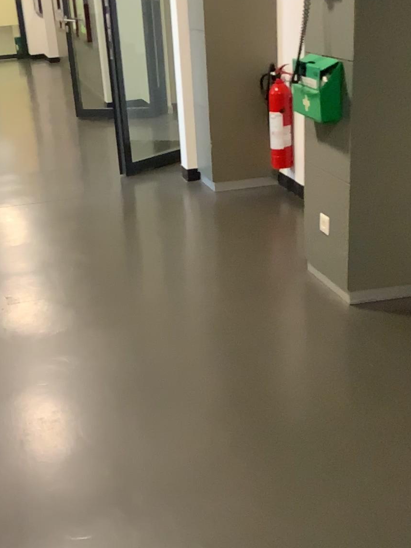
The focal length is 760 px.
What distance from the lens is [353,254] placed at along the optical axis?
3429 millimetres

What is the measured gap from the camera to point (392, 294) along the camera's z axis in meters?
3.54

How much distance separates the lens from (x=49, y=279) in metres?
4.03

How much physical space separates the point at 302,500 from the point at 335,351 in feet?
3.12

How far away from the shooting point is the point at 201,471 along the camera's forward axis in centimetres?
244

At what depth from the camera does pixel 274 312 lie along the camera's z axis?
3.51 m

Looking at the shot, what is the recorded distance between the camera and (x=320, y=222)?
370 centimetres

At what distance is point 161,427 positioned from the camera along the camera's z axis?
268cm

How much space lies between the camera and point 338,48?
3.28 metres

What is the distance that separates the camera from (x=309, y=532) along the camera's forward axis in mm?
2140

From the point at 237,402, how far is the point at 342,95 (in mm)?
1375

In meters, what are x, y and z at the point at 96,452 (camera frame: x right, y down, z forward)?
(-0.37, 0.60, 2.56)

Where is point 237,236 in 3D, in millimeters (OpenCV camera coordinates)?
(188, -219, 4476)

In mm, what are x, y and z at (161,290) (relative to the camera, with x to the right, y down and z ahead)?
(-218, 83, 3814)
